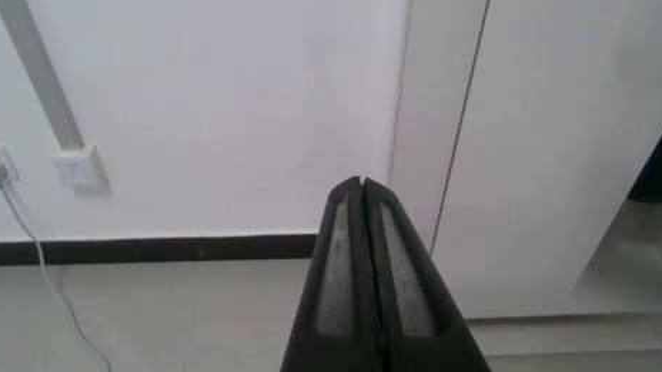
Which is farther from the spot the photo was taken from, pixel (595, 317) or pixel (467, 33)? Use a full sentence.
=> Of pixel (595, 317) and pixel (467, 33), the one farther from the camera is pixel (595, 317).
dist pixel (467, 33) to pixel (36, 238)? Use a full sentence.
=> The distance of pixel (467, 33) from pixel (36, 238) is about 0.960 metres.
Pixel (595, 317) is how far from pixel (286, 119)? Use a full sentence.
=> The straight-line distance between pixel (286, 119) and pixel (595, 317) is 0.785 metres.
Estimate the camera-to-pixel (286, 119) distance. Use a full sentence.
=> In this image, the depth of pixel (286, 119) is roughly 0.865 metres.
